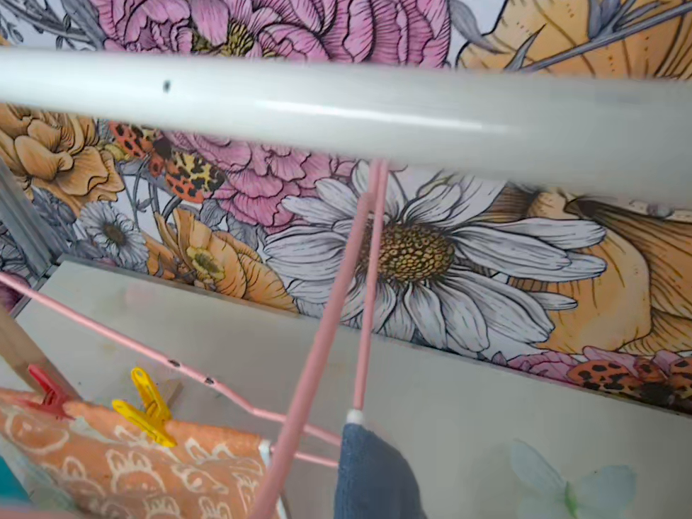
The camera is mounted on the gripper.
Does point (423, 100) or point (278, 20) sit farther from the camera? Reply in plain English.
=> Point (278, 20), it's more distant.
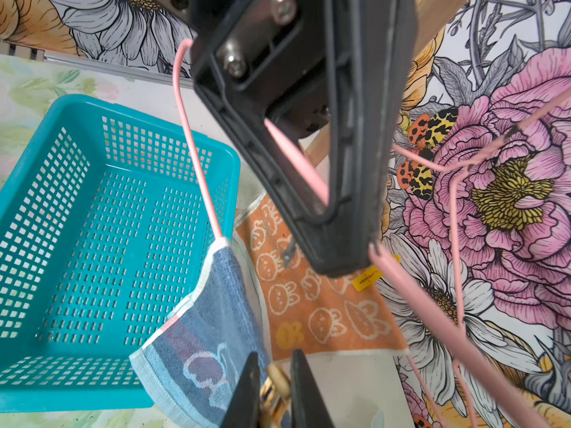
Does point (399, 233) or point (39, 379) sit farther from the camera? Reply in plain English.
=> Point (399, 233), it's more distant.
